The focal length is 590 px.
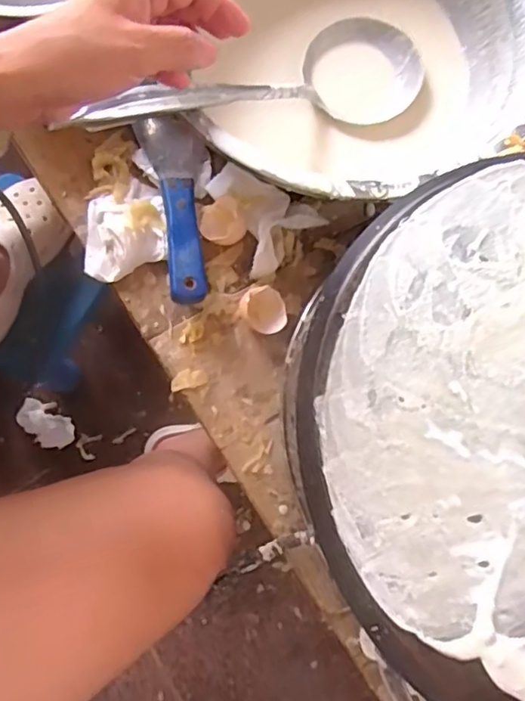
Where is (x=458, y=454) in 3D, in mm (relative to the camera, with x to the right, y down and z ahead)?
(117, 61, 380)

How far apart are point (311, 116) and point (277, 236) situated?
117mm

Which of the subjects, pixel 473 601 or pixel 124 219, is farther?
pixel 124 219

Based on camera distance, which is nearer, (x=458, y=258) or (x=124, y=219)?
(x=458, y=258)

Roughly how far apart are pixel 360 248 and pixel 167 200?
0.201 metres

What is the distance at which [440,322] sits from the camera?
0.392m

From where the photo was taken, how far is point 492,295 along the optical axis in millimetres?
396

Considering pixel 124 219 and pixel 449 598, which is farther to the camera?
pixel 124 219

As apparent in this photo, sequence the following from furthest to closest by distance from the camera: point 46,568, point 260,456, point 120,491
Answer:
point 260,456, point 120,491, point 46,568

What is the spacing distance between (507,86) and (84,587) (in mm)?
538

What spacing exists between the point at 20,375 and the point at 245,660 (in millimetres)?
544

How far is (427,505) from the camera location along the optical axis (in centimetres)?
37.5

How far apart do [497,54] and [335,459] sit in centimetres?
42.4

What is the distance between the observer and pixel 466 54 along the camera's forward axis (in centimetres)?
58.1

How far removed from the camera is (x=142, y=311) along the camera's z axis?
0.532 meters

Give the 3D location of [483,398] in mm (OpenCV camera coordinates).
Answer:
(135, 27, 384)

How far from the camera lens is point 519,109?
488mm

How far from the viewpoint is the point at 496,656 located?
14.46 inches

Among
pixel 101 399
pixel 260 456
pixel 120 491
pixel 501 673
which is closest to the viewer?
pixel 501 673

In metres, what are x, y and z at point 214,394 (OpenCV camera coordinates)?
(-0.044, 0.037, 0.526)

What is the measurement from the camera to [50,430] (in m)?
0.946

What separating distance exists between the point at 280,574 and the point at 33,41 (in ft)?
2.866

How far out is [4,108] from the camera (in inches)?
10.82
